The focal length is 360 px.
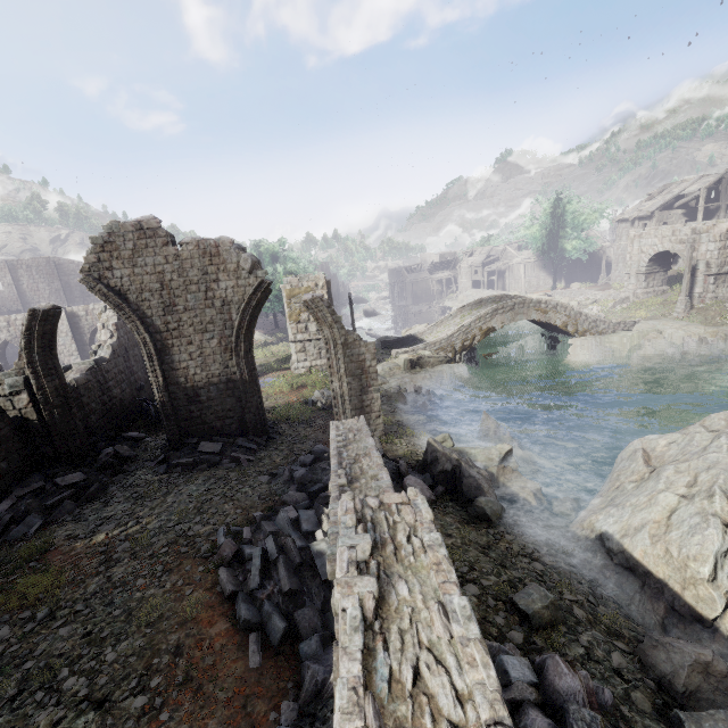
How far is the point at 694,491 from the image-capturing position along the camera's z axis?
7484mm

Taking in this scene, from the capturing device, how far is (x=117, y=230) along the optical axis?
10703 millimetres

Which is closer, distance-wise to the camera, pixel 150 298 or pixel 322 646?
pixel 322 646

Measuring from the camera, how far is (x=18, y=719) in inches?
184

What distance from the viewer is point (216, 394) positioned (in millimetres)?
12461

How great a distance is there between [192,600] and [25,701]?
2.15m

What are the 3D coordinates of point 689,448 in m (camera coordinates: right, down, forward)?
(8.41, 2.19, 9.40)

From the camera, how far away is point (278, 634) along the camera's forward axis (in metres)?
5.49

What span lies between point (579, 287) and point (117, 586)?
5613 centimetres

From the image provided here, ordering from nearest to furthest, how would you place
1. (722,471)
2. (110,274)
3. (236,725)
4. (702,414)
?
(236,725)
(722,471)
(110,274)
(702,414)

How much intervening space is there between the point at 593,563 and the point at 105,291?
14.6 metres

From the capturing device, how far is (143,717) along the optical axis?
4.54 meters

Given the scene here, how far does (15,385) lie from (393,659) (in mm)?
13998

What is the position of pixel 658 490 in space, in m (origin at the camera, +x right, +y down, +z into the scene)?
(6.58, 2.84, 8.14)

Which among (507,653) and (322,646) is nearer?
(507,653)

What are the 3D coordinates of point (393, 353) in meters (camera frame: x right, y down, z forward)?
(2.08, -0.78, 26.11)

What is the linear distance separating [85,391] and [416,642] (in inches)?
669

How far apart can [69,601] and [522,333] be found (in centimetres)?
4047

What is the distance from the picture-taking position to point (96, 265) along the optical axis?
10844mm

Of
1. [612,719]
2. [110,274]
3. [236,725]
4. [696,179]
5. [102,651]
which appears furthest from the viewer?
[696,179]

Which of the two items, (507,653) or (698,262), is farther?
(698,262)

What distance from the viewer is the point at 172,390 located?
1216cm

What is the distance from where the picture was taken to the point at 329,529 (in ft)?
14.3
